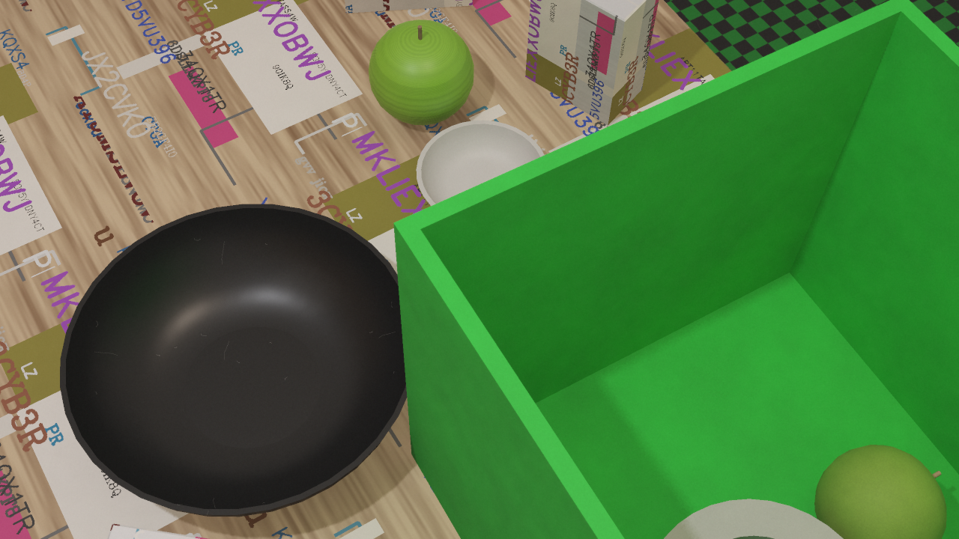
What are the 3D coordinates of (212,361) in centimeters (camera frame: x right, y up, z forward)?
(-15.1, -5.2, 68.3)

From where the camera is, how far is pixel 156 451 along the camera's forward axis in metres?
0.645

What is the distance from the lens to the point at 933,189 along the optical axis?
573 millimetres

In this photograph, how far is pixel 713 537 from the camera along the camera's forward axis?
0.582 meters

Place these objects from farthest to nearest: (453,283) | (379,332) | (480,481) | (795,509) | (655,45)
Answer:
(655,45) → (379,332) → (795,509) → (480,481) → (453,283)

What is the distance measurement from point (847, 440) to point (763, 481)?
5.6 cm

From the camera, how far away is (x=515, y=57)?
81.8 centimetres

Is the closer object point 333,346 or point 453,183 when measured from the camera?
point 333,346

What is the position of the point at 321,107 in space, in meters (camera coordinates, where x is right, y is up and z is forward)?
(-0.104, 0.106, 0.791)

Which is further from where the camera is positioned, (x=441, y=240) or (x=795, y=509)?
(x=795, y=509)

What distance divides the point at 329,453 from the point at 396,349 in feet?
0.218

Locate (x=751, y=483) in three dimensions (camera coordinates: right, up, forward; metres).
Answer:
(0.147, -0.115, 0.649)

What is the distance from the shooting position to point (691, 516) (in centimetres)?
58.8

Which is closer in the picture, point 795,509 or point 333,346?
point 795,509

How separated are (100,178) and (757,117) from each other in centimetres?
42.0

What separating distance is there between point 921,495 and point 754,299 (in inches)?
6.61

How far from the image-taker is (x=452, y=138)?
2.490 ft

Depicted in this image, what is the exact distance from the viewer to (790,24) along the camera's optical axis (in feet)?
6.287

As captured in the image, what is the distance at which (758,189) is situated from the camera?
609 mm

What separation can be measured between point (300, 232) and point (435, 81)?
0.129 metres

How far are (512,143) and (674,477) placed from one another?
23.7 cm

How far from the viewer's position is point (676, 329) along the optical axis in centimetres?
69.8

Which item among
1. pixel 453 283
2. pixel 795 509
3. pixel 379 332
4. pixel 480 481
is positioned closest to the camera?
pixel 453 283
